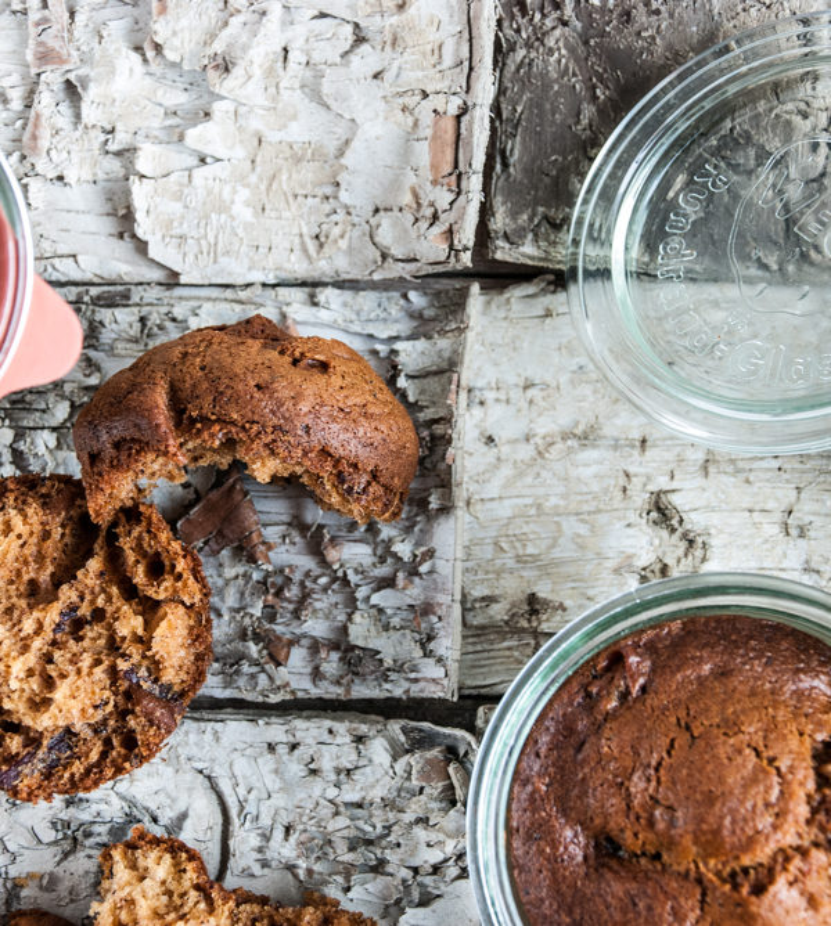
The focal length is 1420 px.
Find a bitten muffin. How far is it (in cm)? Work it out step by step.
Position in the image: (249, 421)
Opposite edges: (81, 413), (413, 427)
Span in the image = sqrt((413 - 81)^2 + (427 - 413)^2) = 332 px
Actual span ≈ 7.8 cm
Distance from the camera = focal length * actual span / span in the image = 1420 * 7.8 / 332 = 33.4 cm
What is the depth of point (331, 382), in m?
0.333
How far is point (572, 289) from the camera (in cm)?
36.3
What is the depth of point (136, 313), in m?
0.370
